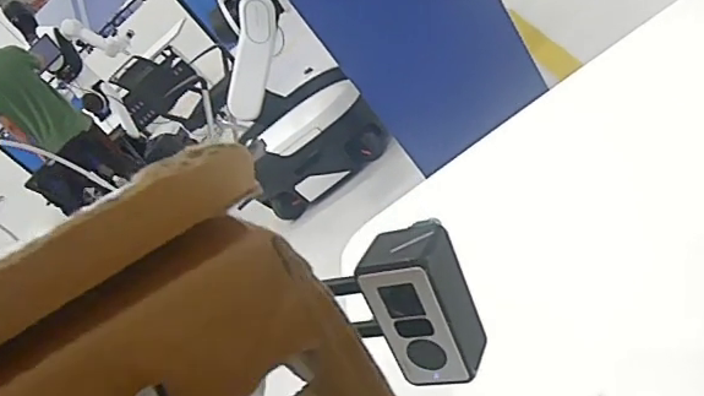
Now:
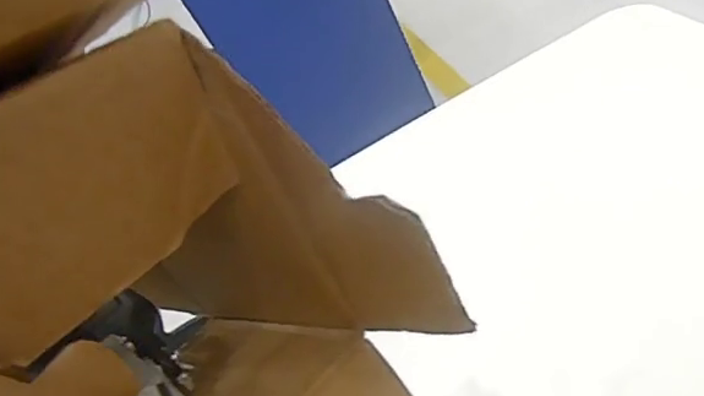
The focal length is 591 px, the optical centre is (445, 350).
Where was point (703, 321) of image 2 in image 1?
out of view
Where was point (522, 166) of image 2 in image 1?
[629, 143]
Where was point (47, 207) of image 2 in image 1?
moved
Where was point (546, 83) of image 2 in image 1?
[654, 56]
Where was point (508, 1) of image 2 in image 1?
out of view
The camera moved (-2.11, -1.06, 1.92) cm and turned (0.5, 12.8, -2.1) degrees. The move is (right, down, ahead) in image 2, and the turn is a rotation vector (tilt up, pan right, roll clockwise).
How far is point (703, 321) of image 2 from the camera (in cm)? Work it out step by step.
Match in image 1: out of view, so can't triangulate
Depth ≈ 39.3 cm
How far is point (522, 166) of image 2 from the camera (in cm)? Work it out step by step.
Match in image 1: (629, 143)
Lens distortion: small
Without the rotation = (629, 143) rotated by (-0.5, -12.8, 2.1) degrees = (498, 162)
Disparity in x = 498 - 522 = -24 px
Pixels from centre = 498 - 445 = 53 px
Depth = (focal length × move right - pixels from centre × move ahead) / disparity = (591 × (-2.11) - 53 × 1.92) / (-24) = (-1247.01 - 101.76) / (-24) = -1348.77 / (-24) = 56.2 cm
